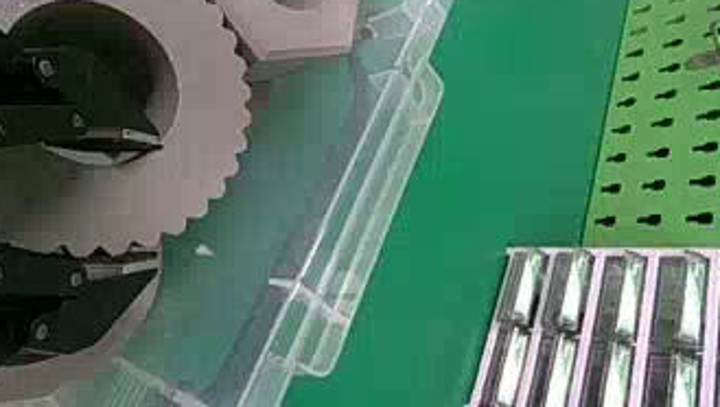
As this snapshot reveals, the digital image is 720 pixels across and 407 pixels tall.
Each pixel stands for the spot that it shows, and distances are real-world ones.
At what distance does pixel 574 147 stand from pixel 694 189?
0.138 m

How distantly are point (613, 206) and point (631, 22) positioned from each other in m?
0.341

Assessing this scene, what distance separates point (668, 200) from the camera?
1.846ft

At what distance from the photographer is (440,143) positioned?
41.8 cm

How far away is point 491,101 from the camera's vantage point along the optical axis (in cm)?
47.5

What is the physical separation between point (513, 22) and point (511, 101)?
0.090 m

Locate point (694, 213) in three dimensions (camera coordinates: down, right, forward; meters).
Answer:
(0.011, 0.377, 0.535)

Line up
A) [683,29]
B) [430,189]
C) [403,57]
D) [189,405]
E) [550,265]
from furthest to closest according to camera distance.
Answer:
[683,29], [550,265], [430,189], [403,57], [189,405]

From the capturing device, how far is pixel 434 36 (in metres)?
0.197

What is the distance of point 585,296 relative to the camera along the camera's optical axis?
0.405 metres

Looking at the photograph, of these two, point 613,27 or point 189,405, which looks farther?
point 613,27

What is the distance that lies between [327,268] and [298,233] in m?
0.017

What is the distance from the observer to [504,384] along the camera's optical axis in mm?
412

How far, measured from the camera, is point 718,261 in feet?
1.159

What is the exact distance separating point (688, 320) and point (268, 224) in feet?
1.087

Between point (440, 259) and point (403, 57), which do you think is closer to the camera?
point (403, 57)

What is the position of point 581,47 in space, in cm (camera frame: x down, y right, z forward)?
(-20.6, 29.0, 62.2)

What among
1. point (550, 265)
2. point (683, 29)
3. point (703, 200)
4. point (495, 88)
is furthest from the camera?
point (683, 29)

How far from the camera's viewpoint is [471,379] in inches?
16.75

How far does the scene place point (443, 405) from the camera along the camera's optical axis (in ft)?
1.304

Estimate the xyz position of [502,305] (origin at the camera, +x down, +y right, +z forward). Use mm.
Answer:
(96, 134, 450)

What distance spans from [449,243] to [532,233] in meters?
0.143
